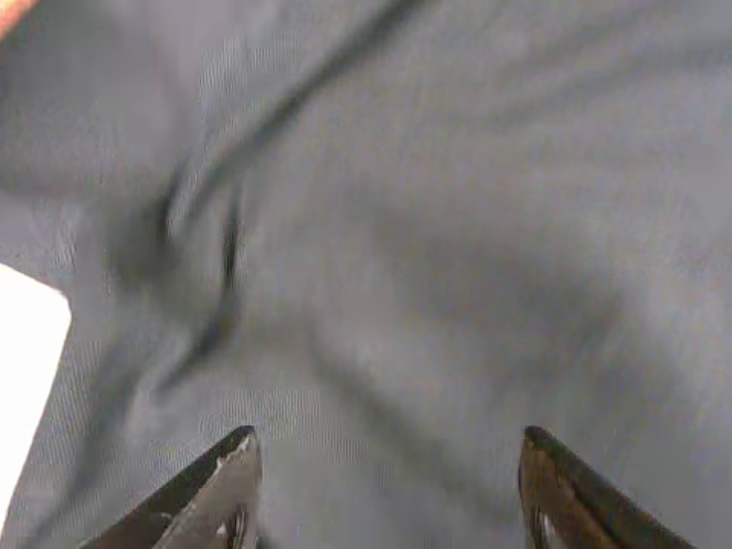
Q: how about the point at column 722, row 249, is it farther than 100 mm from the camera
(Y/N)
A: Y
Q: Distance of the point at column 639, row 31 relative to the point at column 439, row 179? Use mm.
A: roughly 109 mm
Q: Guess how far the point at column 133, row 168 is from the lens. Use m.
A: roughly 0.154 m
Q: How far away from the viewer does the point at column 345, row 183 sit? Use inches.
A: roughly 6.6 in
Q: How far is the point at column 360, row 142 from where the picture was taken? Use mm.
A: roughly 169 mm
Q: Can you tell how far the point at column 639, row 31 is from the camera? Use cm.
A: roughly 19.4 cm
